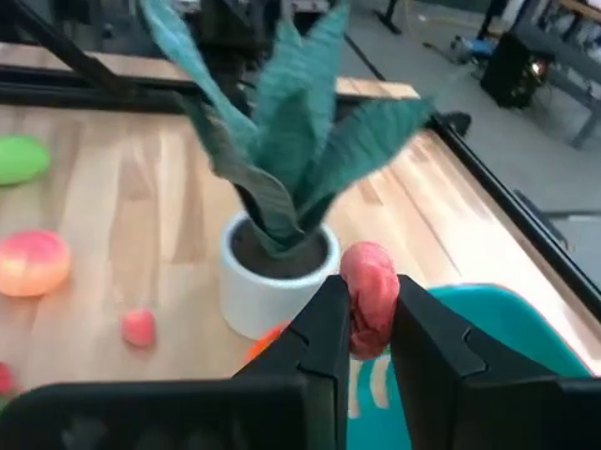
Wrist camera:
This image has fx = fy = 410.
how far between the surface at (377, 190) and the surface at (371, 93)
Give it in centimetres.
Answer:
The surface at (371, 93) lies at a distance from the surface at (377, 190) of about 30.0 cm.
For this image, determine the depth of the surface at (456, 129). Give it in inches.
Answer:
The range from the camera to the surface at (456, 129) is 26.8 in.
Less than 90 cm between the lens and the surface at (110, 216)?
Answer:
yes
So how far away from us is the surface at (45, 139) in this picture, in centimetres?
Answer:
The range from the camera to the surface at (45, 139) is 49.4 cm.
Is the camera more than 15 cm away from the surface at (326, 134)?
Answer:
yes
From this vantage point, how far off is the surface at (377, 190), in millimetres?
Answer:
The surface at (377, 190) lies at roughly 529 mm from the camera.
